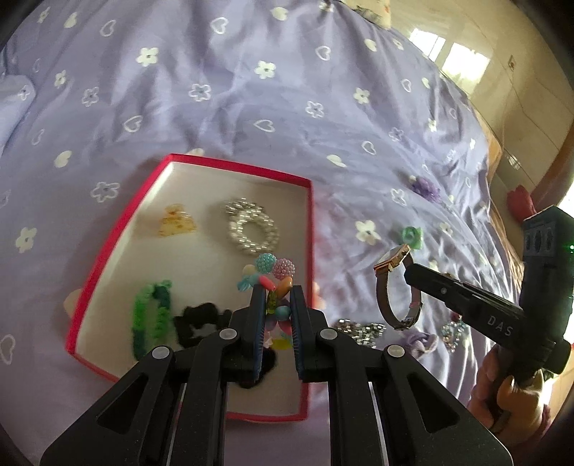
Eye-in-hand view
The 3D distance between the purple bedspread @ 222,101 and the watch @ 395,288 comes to 43.1 cm.
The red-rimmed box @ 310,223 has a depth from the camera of 25.4 cm.
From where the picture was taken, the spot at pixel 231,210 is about 26.4 cm away.
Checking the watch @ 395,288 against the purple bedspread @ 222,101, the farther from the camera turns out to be the purple bedspread.
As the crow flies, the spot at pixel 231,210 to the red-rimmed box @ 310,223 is 9.6 cm.
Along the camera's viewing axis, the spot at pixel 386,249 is 29.0 cm out.
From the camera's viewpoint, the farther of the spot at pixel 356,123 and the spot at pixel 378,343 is the spot at pixel 356,123.
